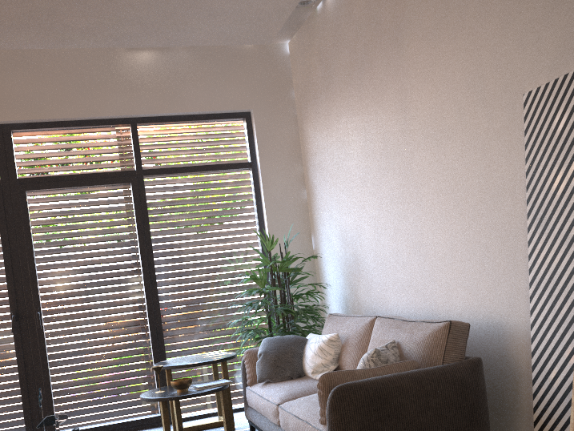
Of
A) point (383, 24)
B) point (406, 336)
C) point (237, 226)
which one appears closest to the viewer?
point (406, 336)

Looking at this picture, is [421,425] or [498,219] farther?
[498,219]

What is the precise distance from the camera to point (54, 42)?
6.13m

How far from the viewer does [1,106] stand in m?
6.45

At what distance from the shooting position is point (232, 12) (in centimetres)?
591

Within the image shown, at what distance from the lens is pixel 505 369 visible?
12.7 feet

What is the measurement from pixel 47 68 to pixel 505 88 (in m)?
4.41

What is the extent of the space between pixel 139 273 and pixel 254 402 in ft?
7.10

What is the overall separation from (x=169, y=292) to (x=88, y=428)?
145cm

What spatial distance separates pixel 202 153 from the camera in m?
7.05

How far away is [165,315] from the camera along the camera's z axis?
6780 millimetres

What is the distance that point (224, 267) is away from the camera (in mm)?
6981

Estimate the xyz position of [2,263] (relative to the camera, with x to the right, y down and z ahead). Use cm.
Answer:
(-255, 43, 646)

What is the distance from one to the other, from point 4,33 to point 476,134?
153 inches

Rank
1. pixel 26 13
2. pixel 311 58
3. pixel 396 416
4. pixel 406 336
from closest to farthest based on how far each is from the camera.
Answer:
pixel 396 416
pixel 406 336
pixel 26 13
pixel 311 58

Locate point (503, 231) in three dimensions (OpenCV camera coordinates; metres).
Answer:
(1.17, 0.09, 3.80)

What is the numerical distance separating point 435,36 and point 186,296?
3621mm

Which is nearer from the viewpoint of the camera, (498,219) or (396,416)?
(396,416)

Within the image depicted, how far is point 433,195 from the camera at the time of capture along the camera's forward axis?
454 centimetres

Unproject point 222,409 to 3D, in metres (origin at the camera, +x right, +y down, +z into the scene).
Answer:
(-0.52, 1.58, 5.68)

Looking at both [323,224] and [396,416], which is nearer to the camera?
[396,416]

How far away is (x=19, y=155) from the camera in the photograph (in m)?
6.61

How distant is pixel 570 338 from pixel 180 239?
4.44 m
